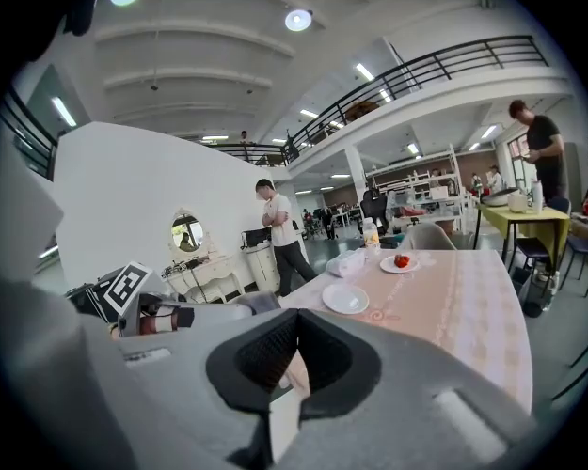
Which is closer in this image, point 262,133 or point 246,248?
point 246,248

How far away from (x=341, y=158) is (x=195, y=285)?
4.339m

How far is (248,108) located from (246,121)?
587 mm

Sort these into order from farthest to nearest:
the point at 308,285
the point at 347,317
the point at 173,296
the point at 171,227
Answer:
the point at 171,227 > the point at 308,285 > the point at 347,317 > the point at 173,296

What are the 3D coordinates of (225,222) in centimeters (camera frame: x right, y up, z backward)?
(-108.3, 20.2, -212.5)

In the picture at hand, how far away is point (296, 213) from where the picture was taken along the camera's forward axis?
17.528 feet

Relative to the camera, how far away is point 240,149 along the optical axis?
12.804ft

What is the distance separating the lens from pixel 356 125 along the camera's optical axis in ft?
8.236

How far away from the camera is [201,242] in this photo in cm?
193.3

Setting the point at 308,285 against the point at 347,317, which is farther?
the point at 308,285

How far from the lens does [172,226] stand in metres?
1.693

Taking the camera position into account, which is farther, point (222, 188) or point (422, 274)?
point (222, 188)

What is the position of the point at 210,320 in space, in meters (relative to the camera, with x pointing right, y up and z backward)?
(-0.079, -0.079, -0.111)

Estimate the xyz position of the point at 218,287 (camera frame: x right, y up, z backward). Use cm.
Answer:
(-100.5, -69.4, -171.5)

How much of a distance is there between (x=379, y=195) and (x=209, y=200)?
2749 millimetres

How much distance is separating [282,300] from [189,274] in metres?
1.579

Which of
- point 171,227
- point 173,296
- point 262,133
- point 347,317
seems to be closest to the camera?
point 173,296

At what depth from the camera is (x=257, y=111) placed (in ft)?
13.445

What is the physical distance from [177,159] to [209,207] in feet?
3.134

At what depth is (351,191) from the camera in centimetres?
524.6

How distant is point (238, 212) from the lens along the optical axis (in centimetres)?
226.0

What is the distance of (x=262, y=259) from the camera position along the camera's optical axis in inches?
76.01

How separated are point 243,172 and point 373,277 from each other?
2584 mm
